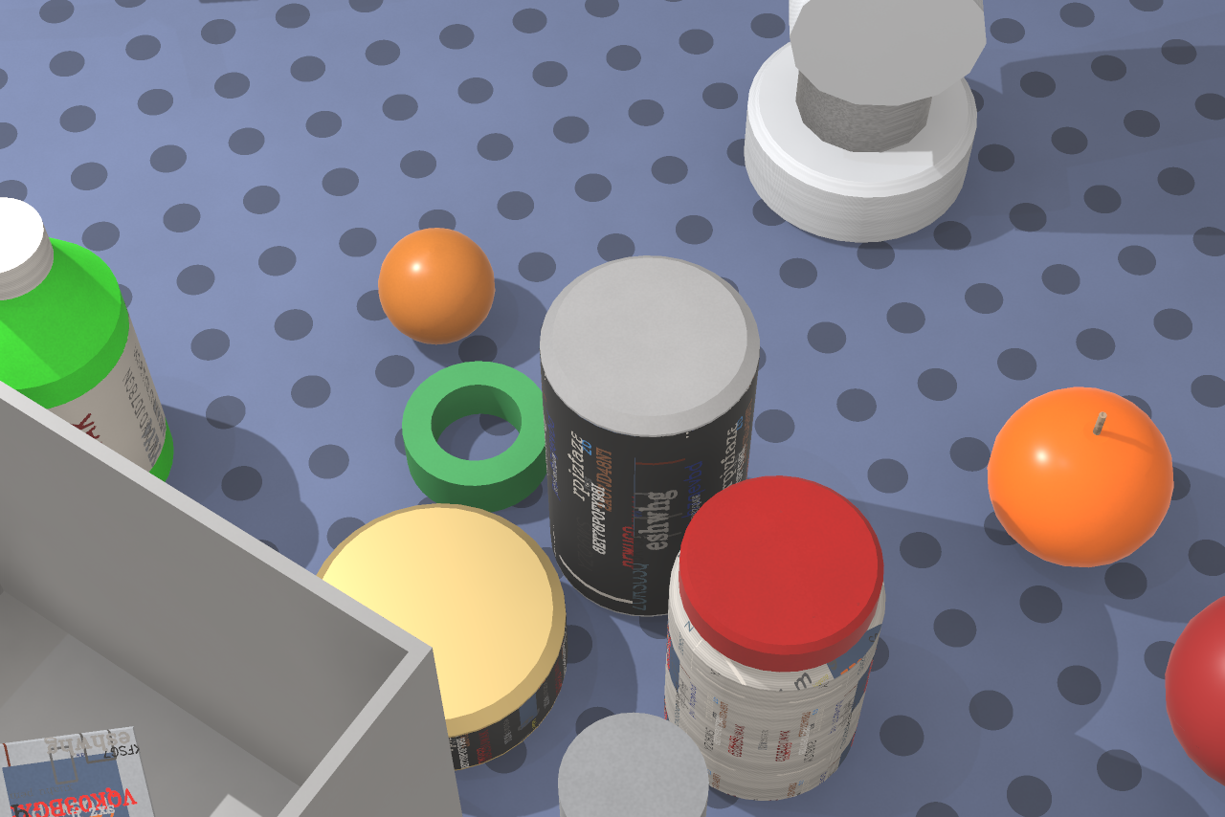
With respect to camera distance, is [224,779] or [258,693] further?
[224,779]

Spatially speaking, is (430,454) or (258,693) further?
(430,454)

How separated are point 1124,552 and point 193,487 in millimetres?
323

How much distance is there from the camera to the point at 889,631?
2.173ft

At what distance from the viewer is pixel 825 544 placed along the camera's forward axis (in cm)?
55.8

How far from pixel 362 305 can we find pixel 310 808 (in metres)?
0.317

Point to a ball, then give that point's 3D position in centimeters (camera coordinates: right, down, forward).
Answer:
(436, 286), at (-6.3, -4.4, 69.6)

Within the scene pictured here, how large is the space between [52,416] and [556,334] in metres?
0.150

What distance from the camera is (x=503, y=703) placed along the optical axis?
61.1 centimetres

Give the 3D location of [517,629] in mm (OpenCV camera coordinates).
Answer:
(-30, 71, 624)

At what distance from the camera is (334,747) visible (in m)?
0.457

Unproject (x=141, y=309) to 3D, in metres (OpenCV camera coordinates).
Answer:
(-0.178, -0.037, 0.738)

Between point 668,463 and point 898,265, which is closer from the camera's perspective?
point 668,463

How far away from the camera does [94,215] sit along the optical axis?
76.3 centimetres

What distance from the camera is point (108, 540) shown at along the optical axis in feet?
1.805

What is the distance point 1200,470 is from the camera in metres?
0.697

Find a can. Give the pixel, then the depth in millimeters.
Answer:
(466, 615), 627 millimeters

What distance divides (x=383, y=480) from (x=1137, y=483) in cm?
26.0

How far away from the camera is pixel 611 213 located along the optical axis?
0.763 meters
